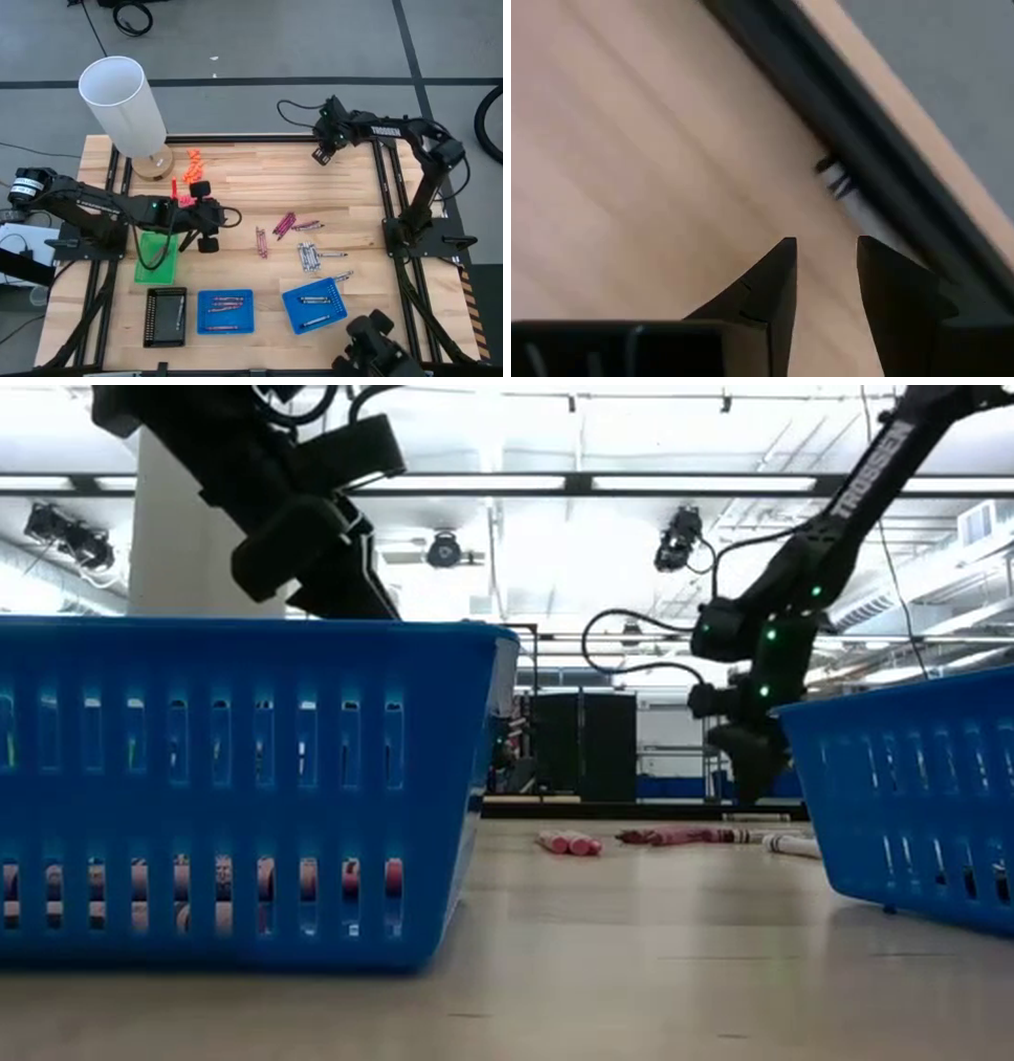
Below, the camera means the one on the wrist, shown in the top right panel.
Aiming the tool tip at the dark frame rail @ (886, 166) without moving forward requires 2 cm right and 2 cm up.
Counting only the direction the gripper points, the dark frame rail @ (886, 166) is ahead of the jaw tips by 2 cm.
